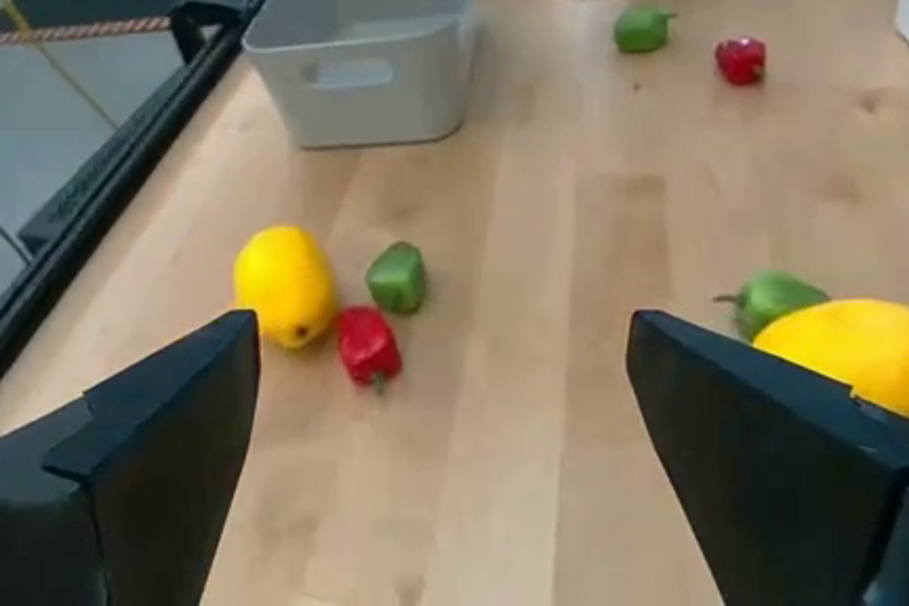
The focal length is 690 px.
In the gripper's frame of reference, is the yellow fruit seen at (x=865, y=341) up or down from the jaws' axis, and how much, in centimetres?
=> It's 6.1 cm down in the gripper's frame.
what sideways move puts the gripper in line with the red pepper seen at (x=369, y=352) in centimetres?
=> About 1.9 cm to the left.
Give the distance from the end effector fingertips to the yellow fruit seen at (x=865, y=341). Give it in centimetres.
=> I estimate 20.6 cm.
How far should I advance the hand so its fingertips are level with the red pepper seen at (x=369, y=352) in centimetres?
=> Approximately 17.9 cm.
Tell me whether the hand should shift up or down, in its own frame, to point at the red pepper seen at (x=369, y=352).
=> Move the gripper down.
